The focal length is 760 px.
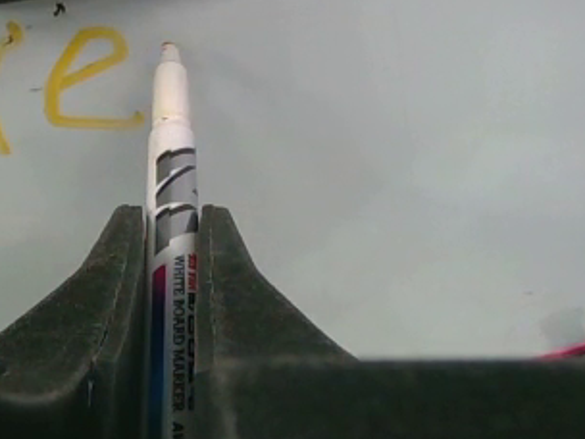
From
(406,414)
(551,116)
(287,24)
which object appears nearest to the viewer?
(406,414)

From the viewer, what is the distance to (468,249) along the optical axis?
283 mm

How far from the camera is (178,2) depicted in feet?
0.593

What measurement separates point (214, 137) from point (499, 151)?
9.3 centimetres

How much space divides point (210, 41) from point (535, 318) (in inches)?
7.93

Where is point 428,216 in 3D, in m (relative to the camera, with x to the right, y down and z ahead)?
(0.045, -0.002, 0.263)

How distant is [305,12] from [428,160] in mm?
73

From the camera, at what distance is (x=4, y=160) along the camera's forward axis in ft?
0.671

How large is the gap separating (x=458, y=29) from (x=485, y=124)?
4.0 cm

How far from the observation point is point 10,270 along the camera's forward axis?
0.237 metres

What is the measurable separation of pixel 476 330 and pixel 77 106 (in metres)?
0.198

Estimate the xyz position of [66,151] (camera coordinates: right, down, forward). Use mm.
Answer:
(-64, -19, 207)

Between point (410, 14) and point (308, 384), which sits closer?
point (308, 384)

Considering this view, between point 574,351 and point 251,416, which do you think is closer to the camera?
point 251,416

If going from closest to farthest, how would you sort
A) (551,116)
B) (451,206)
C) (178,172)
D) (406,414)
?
(406,414) → (178,172) → (551,116) → (451,206)

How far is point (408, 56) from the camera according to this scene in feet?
0.688

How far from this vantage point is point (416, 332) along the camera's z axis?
316 mm

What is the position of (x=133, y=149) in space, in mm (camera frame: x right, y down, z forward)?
(-45, -20, 212)

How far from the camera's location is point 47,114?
0.197 metres

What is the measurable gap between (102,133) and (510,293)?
18.0 cm

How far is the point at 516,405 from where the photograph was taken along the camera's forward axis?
0.036 m

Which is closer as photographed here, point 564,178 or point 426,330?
point 564,178

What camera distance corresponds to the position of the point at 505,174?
0.256 meters
